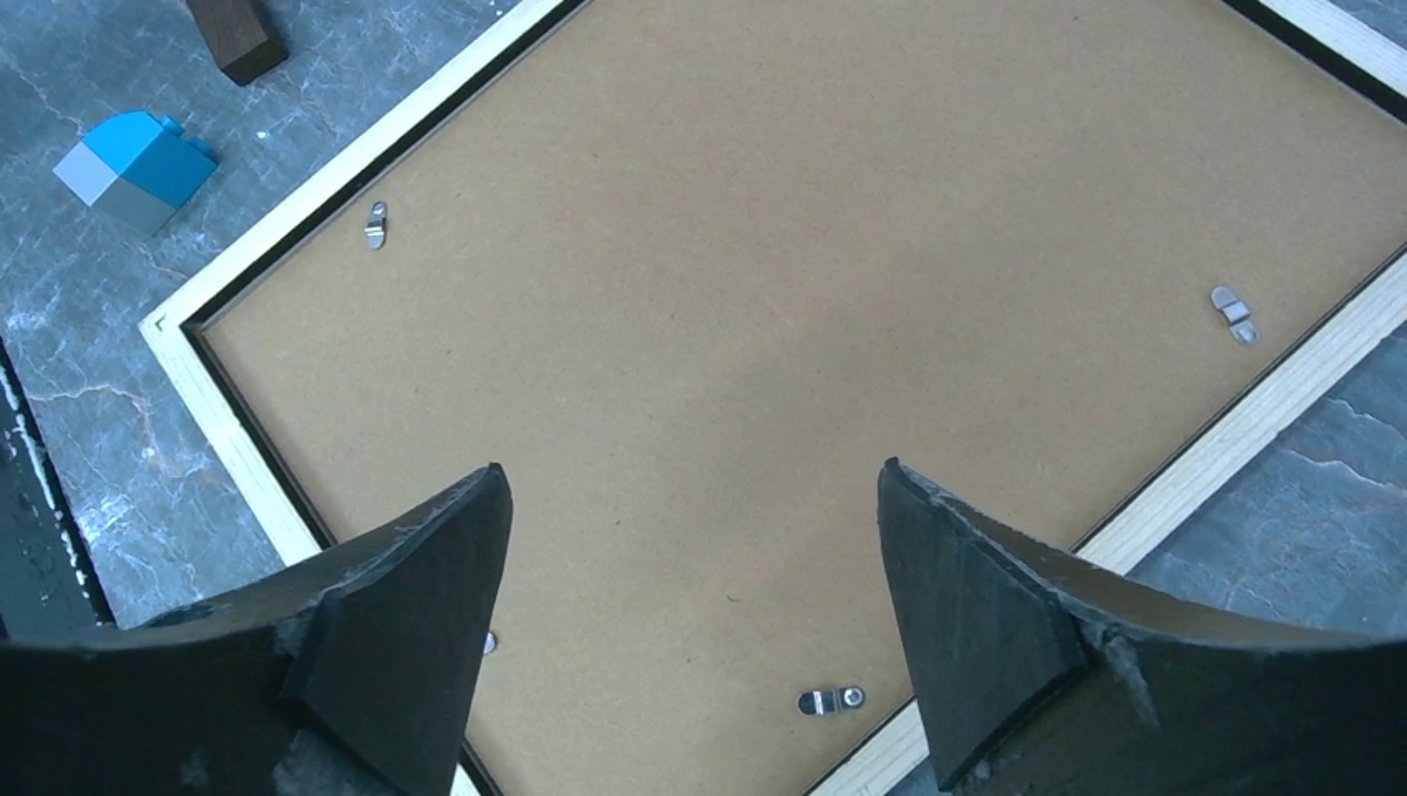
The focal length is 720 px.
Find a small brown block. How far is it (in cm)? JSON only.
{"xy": [236, 32], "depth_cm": 35.2}
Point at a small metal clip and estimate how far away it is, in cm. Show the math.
Pixel: (1233, 307)
Edge pixels: (1219, 285), (1253, 344)
Size in pixels = sqrt((1253 - 1219)**2 + (344 - 285)**2) = 68 px
Actual size ~ 2.4 cm
Depth = focal length * actual size / size in pixels = 720 * 2.4 / 68 = 25.4 cm
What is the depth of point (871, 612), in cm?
24.9
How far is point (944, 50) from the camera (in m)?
0.29
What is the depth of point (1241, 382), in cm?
24.8
